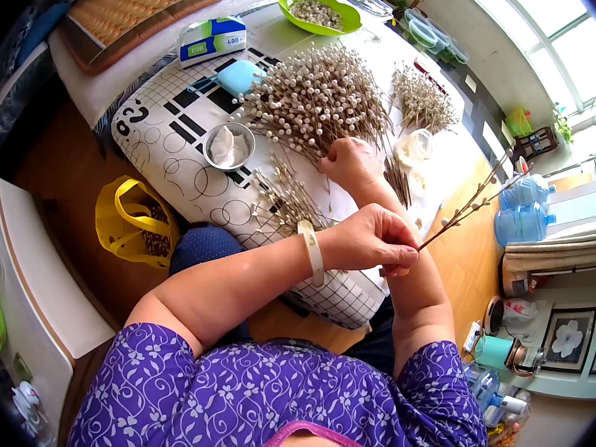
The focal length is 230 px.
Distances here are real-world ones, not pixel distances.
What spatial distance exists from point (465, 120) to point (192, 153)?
1826 millimetres

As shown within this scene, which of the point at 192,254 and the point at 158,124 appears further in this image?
the point at 158,124

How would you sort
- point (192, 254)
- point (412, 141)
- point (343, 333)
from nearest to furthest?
point (192, 254)
point (412, 141)
point (343, 333)

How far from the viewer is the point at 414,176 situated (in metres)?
0.453

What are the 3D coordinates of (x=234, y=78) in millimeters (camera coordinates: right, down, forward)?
(-127, -283, 370)

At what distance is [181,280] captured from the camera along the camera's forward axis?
228mm

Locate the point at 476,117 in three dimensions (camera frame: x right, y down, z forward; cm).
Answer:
(148.1, -88.3, 131.0)

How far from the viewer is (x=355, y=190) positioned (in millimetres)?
308

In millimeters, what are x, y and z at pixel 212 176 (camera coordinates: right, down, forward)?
(-141, -76, 351)

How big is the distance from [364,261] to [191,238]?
0.728ft

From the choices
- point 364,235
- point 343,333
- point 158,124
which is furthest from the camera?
point 343,333

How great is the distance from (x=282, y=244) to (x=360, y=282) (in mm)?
215

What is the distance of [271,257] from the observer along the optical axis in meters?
0.233

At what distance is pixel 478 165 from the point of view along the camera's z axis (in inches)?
43.93

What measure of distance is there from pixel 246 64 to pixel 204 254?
38.3 centimetres

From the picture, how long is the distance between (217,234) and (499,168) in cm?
208.7

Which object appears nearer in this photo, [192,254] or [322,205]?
[192,254]

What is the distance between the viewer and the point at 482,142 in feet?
4.249

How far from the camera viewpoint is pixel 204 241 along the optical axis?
28.3 cm

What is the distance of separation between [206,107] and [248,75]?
0.106 m

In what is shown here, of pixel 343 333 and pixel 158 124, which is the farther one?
pixel 343 333

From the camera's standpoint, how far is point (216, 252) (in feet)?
0.932

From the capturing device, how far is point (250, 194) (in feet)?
1.184
